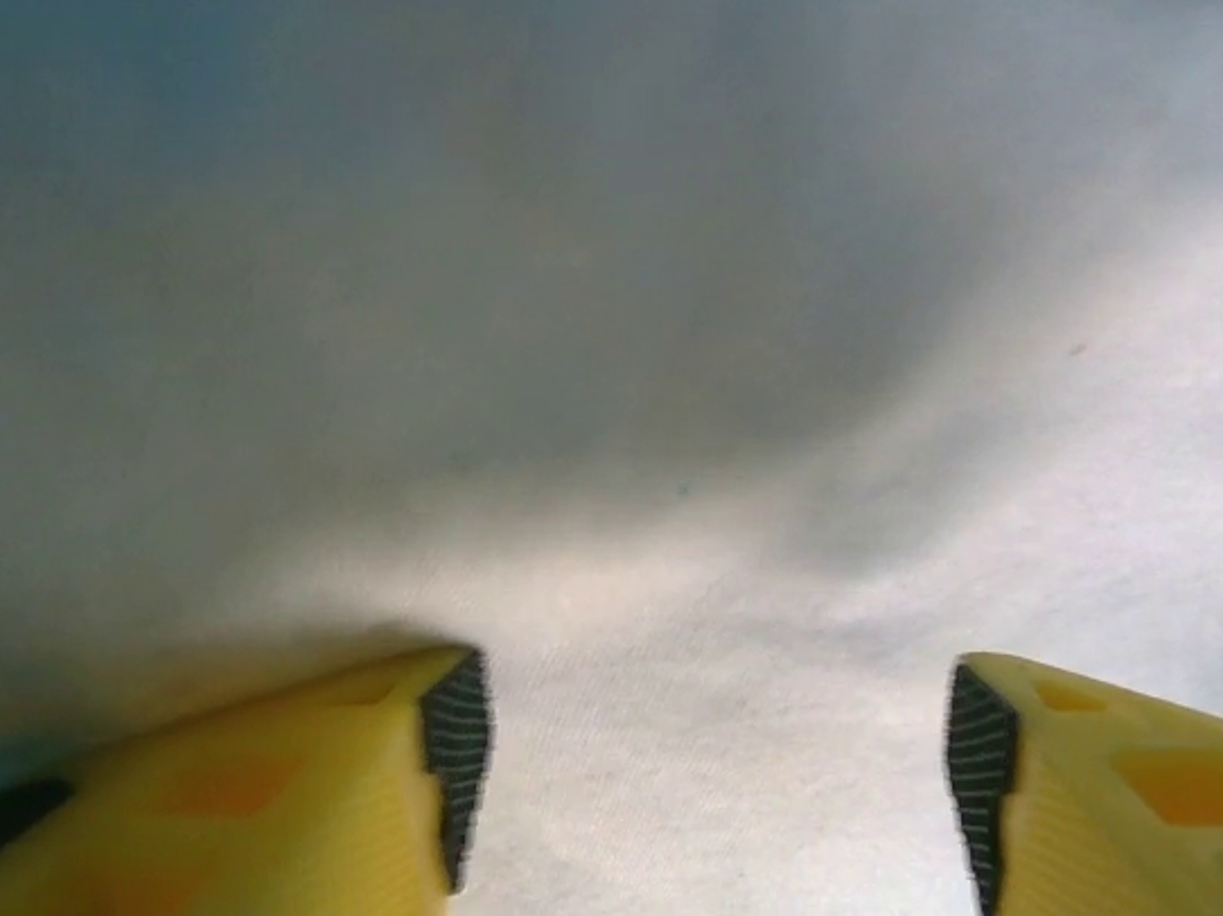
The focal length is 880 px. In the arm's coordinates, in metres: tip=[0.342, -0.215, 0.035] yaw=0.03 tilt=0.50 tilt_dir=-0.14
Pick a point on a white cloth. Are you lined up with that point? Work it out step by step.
White cloth: at (748, 278)
Going straight down, the gripper lands at: (630, 566)
Gap right in the image: about 0.015 m
Gap up in the image: about 0.037 m
Image right, in the arm's axes = (cos(yaw), sin(yaw)) = (cos(0.03), sin(0.03)) = (1.000, 0.030)
Image up, in the arm's axes = (-sin(yaw), cos(yaw)) = (-0.030, 1.000)
Move = gap right * image right + gap up * image up = 0.015 * (1.000, 0.030) + 0.037 * (-0.030, 1.000) = (0.014, 0.037) m
New position = tip + move = (0.342, -0.215) + (0.014, 0.037) = (0.356, -0.178) m
Distance to move = sqrt(0.014^2 + 0.037^2) = 0.040 m
Lined up (within 0.02 m)? 0.040 >= 0.02, so no
